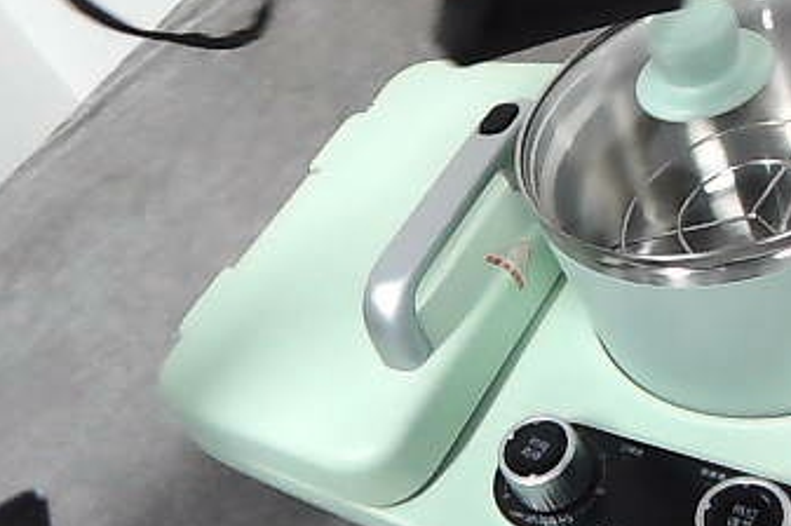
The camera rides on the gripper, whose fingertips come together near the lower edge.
In the gripper's forward direction, the gap from the tips to the lid measures 10.7 inches.
In the photo, the lid is found to the right of the gripper.
